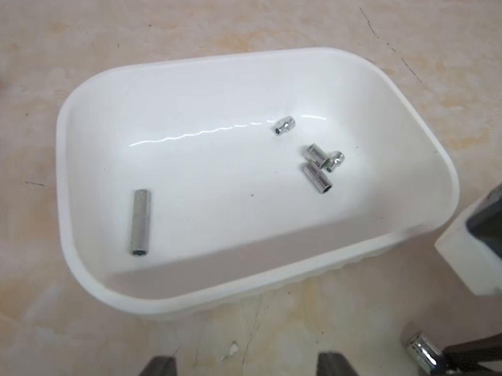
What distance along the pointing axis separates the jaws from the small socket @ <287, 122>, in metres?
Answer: 0.233 m
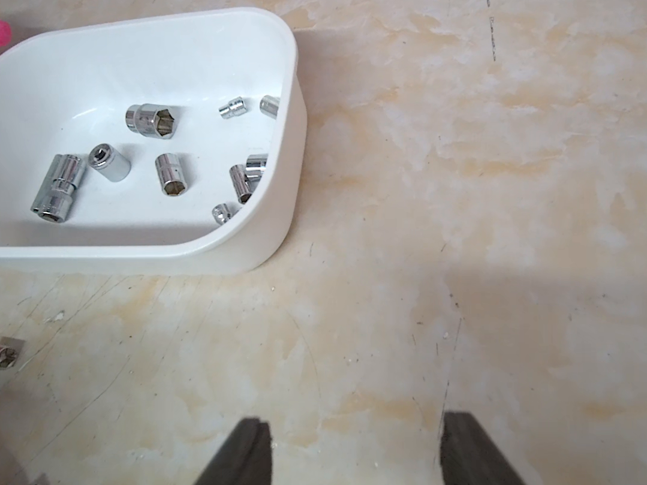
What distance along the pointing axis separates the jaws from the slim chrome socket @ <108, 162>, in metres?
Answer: 0.224 m
